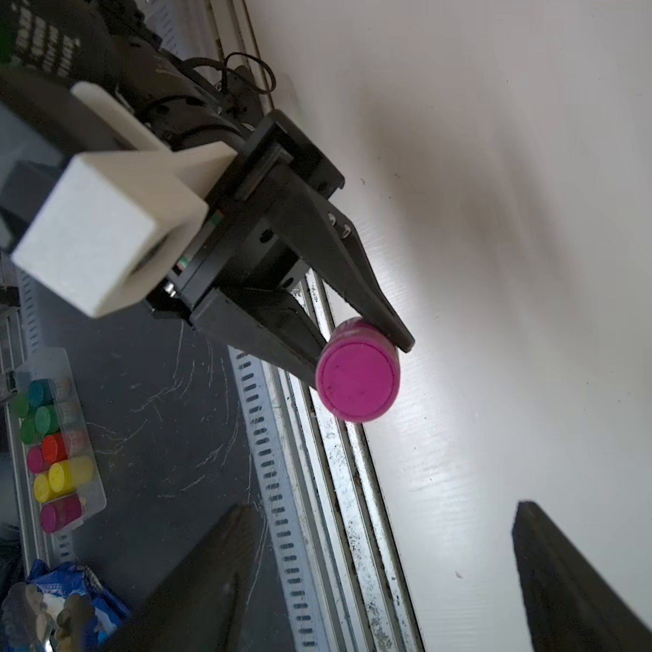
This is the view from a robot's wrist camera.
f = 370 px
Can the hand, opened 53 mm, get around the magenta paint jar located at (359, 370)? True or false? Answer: True
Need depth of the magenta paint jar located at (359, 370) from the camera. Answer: The magenta paint jar located at (359, 370) sits about 14 cm away.
